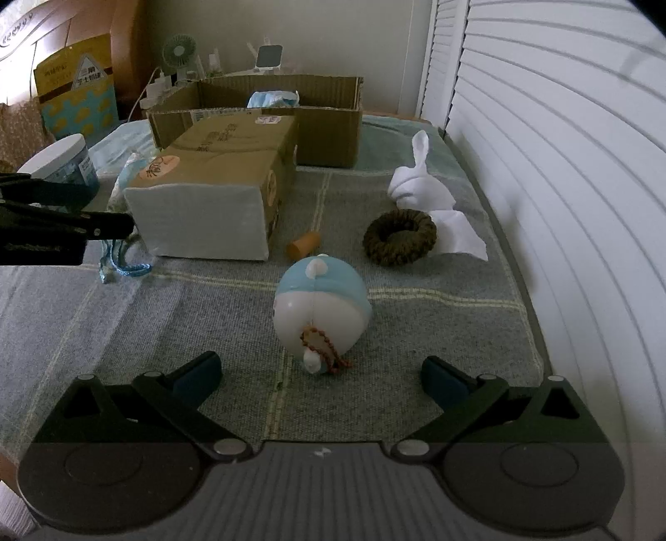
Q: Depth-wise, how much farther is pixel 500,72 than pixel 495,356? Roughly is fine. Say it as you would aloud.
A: three inches
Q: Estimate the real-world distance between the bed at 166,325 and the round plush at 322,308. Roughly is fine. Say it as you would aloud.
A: four inches
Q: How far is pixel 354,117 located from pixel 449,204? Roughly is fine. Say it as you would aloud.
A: five inches
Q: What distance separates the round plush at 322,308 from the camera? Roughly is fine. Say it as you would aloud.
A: five inches
